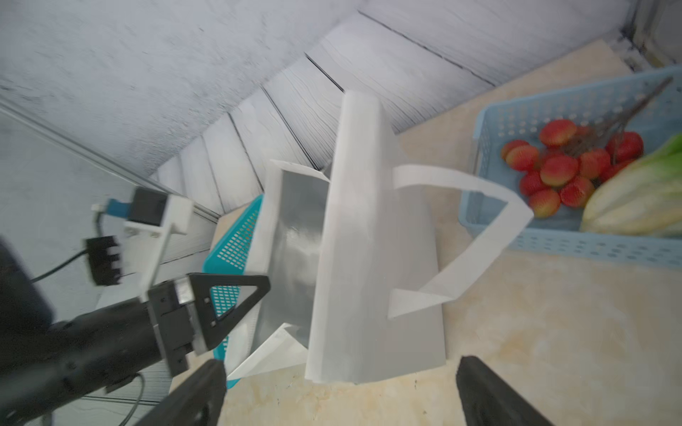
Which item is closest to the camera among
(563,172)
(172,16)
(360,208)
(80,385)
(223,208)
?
(360,208)

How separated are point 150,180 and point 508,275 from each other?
3.167 feet

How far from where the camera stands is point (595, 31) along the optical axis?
392mm

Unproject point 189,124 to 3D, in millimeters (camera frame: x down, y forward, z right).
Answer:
(-251, 625, -388)

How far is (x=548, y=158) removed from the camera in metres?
0.336

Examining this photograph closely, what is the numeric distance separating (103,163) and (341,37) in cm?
73.9

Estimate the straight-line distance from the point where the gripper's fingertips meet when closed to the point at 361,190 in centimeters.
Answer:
9.8

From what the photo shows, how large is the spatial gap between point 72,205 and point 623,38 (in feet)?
4.043

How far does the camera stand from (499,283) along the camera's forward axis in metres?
0.347

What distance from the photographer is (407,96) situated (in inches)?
20.31

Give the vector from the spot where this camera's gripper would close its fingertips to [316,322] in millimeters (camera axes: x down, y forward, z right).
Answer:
(0, 41, -13)

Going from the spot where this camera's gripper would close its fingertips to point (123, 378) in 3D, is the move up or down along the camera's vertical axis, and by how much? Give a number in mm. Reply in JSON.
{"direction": "down", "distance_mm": 64}

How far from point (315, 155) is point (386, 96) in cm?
22.9

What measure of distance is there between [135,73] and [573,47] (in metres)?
0.846

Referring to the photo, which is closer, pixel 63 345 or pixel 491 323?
pixel 63 345

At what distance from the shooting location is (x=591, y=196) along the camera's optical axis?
0.304 metres

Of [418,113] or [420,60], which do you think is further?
[418,113]

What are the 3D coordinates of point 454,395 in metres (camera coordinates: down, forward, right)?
(0.214, 0.326, 0.159)

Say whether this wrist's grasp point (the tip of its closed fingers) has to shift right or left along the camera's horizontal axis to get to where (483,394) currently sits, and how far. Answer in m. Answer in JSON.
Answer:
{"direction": "right", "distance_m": 0.046}

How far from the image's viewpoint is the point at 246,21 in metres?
0.437

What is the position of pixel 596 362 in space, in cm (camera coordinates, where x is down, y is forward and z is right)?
(14.2, 26.9, 29.3)

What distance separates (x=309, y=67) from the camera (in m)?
0.500

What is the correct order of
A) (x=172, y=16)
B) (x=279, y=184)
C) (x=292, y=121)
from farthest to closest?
1. (x=292, y=121)
2. (x=172, y=16)
3. (x=279, y=184)

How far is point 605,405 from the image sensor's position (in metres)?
0.253

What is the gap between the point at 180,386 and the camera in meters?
0.076

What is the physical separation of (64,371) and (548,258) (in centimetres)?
51.1

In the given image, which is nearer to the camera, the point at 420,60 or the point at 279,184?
the point at 279,184
